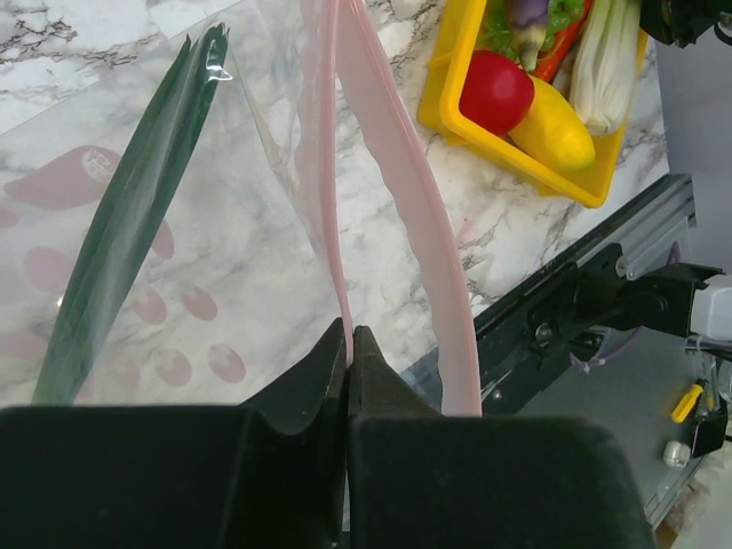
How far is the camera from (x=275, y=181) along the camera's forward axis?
1.161 feet

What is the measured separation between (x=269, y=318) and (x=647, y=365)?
64.4 centimetres

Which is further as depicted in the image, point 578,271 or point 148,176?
point 578,271

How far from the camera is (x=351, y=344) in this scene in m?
0.121

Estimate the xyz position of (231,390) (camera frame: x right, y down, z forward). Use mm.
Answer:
(-111, 89, 360)

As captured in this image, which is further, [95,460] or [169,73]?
[169,73]

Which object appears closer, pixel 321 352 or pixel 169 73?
pixel 321 352

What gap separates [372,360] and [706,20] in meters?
0.517

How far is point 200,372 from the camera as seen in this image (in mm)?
345

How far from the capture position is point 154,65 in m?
0.300

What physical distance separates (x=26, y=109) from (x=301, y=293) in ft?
0.721

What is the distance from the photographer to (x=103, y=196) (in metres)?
0.294

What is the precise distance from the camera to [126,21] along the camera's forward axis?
0.946ft

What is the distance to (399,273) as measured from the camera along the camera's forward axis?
0.433 m

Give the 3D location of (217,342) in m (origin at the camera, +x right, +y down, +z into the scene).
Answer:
(-0.118, 0.049, 0.349)

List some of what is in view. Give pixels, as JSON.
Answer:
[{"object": "pink zipper", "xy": [390, 172]}]

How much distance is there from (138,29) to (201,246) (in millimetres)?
149

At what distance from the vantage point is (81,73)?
0.918ft
